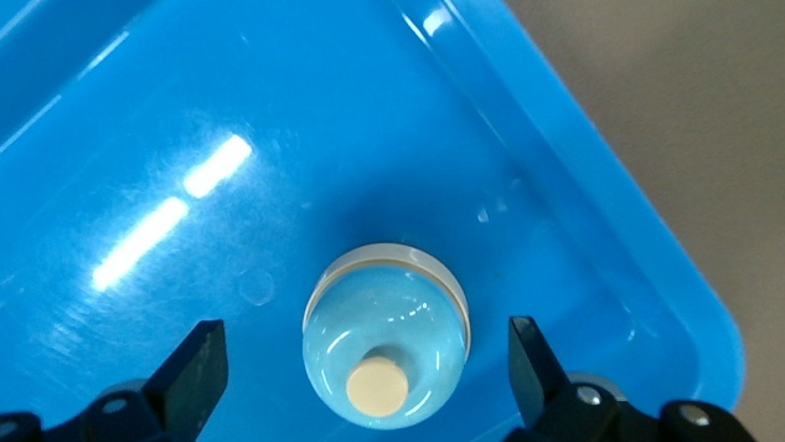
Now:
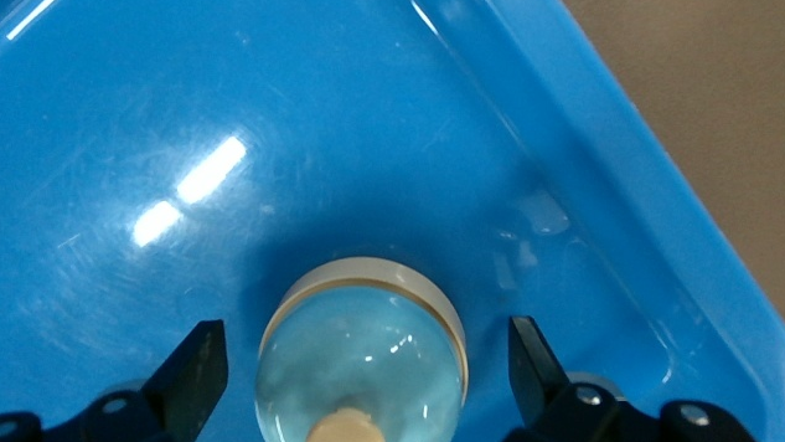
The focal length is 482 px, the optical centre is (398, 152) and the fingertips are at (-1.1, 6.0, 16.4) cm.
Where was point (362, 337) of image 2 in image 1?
[387, 304]
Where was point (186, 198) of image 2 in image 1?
[241, 197]
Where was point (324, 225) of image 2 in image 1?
[352, 217]
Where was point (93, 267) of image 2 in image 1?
[166, 255]
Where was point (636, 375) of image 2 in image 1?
[606, 336]
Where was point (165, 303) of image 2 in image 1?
[225, 283]
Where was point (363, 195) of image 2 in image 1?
[383, 191]
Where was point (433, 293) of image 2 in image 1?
[440, 269]
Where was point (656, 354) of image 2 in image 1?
[621, 317]
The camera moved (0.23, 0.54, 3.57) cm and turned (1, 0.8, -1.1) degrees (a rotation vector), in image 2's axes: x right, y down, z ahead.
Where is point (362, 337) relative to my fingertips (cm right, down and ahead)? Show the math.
In image 1: (387, 304)
Lens distortion: small
Without the rotation = (387, 304) rotated by (-1, -0.8, 1.1) degrees = (377, 313)
Shift in y = 313 − 337 = -24 px
Pixels from centre = 313 − 152 = 161 px
Depth = (focal length × move down − pixels from centre × move ahead) ÷ shift = (482 × 0.54 − 161 × 3.57) ÷ (-24) = (260.28 − 574.77) ÷ (-24) = -314.49 ÷ (-24) = 13.1 cm
Right of the camera = (x − centre x) × depth ÷ focal length = (362 − 398) × 13.1 ÷ 482 = -1.0 cm
Down from the camera = (y − centre y) × depth ÷ focal length = (337 − 152) × 13.1 ÷ 482 = 5.0 cm
From the fingertips = (right, down, depth) − fingertips = (-1.0, 5.0, 13.1) − (-1.1, 6.0, 16.4) = (0.1, -1.0, -3.3) cm
Would closing now pinch that exact spot? maybe
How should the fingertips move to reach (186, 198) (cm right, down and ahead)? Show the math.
In image 1: (241, 197)
Lens distortion: small
Without the rotation = (241, 197) rotated by (-1, -0.8, 1.1) degrees = (232, 203)
Shift in x = 232 − 186 = 46 px
Pixels from centre = 232 − 398 = -166 px
Depth = (focal length × move right − pixels from centre × move ahead) ÷ shift = (482 × 0.23 − (-166) × 3.57) ÷ 46 = (110.86 − (-592.62)) ÷ 46 = 703.48 ÷ 46 = 15.3 cm
Right of the camera = (x − centre x) × depth ÷ focal length = (186 − 398) × 15.3 ÷ 482 = -6.7 cm
Down from the camera = (y − centre y) × depth ÷ focal length = (198 − 152) × 15.3 ÷ 482 = 1.5 cm
From the fingertips = (right, down, depth) − fingertips = (-6.7, 1.5, 15.3) − (-1.1, 6.0, 16.4) = (-5.6, -4.5, -1.1) cm
Would closing now pinch that exact spot? no
